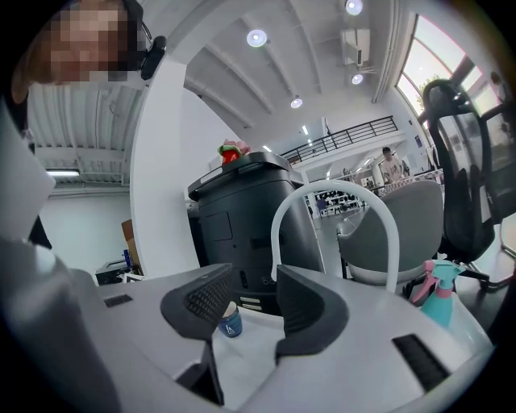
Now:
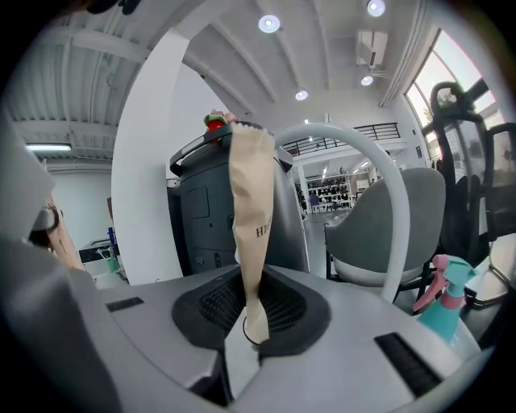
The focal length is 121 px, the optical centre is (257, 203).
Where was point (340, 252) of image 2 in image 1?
[353, 258]
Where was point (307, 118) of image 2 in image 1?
[304, 124]
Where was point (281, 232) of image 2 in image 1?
[300, 248]
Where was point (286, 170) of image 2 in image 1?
[297, 188]
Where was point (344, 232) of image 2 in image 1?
[356, 241]
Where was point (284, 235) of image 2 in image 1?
[302, 251]
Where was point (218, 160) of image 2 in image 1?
[235, 187]
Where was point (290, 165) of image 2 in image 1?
[301, 184]
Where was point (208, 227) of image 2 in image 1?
[232, 247]
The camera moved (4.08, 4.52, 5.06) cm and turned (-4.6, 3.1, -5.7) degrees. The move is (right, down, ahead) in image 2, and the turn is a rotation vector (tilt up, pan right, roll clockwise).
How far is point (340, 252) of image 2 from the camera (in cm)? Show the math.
Match in image 1: (353, 258)
Lens distortion: too large to triangulate
Depth ≈ 36.1 cm
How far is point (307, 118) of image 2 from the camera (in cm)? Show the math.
Match in image 1: (304, 124)
Lens distortion: too large to triangulate
Depth ≈ 481.0 cm
